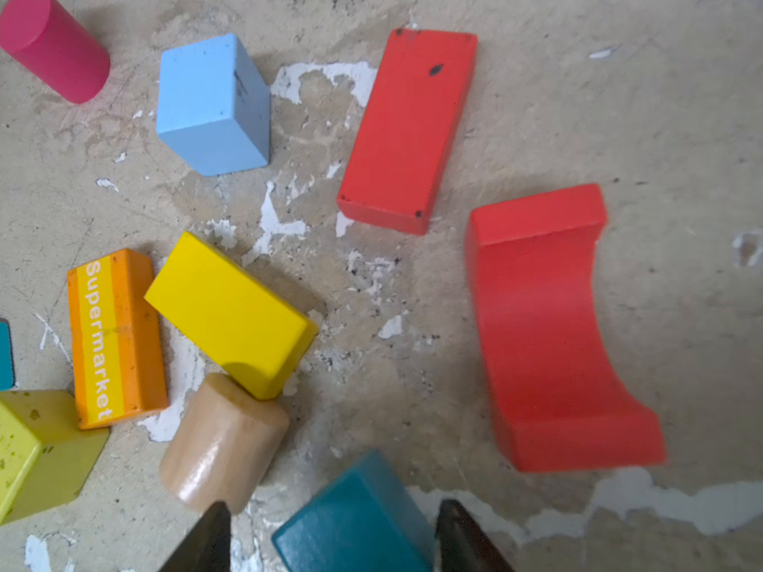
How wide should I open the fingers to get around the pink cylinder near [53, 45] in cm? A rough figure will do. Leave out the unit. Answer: 3
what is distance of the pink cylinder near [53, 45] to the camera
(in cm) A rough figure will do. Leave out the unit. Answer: 16
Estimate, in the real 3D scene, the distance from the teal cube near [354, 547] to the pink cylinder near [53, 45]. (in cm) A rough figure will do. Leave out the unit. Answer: 21
